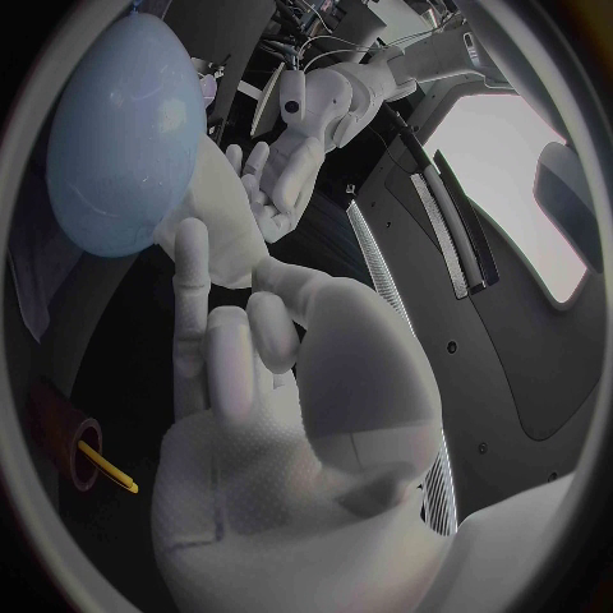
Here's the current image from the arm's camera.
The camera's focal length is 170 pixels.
farther-by the point at (419, 188) vs the point at (452, 242): 6 centimeters
direct distance the point at (419, 188)–the point at (454, 244): 19 centimeters
depth to the point at (454, 244): 37 centimeters
the point at (429, 161) → the point at (436, 188) length: 9 centimeters
the point at (429, 161) depth estimate: 39 centimeters
